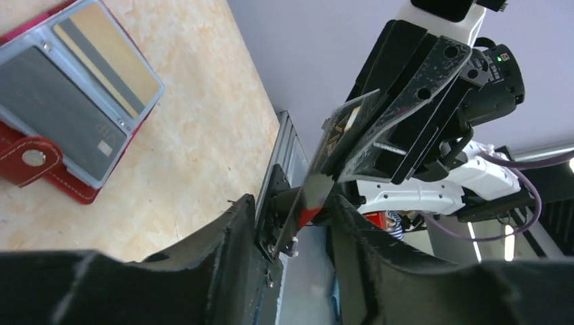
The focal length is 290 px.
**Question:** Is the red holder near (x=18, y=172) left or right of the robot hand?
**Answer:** left

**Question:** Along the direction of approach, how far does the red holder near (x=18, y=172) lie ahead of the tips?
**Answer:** 0.015 metres

